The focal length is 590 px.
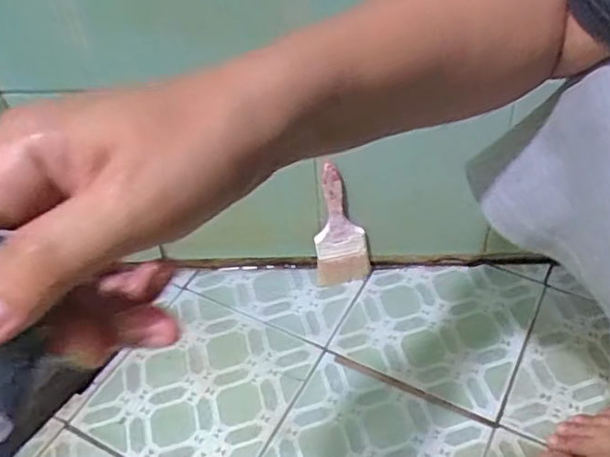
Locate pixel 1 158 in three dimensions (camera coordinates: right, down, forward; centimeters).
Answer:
(-9.4, -2.2, 19.0)

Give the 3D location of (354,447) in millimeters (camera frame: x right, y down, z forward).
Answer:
(51, 224, 606)

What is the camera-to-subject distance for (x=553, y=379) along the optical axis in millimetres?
643

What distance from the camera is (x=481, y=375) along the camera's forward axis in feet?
2.14

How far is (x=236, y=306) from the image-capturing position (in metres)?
0.75

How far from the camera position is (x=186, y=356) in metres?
0.70

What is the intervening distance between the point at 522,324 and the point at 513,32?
468 millimetres

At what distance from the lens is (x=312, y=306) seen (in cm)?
74.3

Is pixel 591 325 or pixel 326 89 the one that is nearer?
pixel 326 89

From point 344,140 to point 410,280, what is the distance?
19.58 inches

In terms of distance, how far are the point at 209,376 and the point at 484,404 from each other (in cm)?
30.7

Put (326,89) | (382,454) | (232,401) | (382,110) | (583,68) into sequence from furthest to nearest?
(232,401) > (382,454) > (583,68) > (382,110) > (326,89)

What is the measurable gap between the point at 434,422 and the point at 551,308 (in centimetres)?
21.3

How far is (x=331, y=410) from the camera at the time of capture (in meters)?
0.64

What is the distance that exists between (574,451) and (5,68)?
26.70 inches

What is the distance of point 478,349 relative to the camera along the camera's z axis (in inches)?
26.49

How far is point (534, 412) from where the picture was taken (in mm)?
615

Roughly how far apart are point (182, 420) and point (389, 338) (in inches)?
9.80

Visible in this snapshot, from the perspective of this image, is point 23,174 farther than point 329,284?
No

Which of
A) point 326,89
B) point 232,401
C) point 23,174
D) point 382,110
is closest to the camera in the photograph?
point 23,174

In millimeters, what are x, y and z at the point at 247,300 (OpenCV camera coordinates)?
(-72, 91, 754)

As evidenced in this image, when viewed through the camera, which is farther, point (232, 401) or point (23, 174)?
point (232, 401)

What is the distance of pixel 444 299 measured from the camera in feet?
2.39
